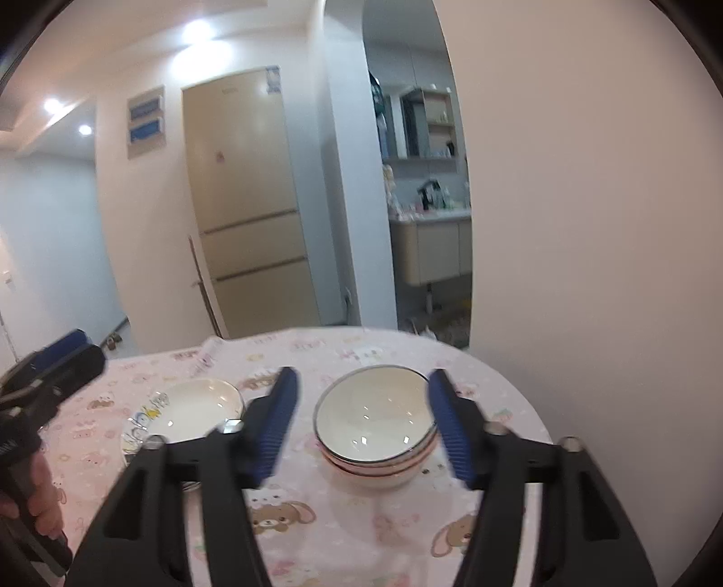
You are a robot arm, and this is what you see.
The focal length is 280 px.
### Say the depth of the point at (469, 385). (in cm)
37.3 cm.

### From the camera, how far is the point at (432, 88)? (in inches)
65.9 in.

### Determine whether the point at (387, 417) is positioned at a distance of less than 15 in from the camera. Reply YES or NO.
YES.

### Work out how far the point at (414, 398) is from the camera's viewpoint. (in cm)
25.8 cm.

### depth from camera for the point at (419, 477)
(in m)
0.246 m.

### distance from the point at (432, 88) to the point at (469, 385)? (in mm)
2273 mm.

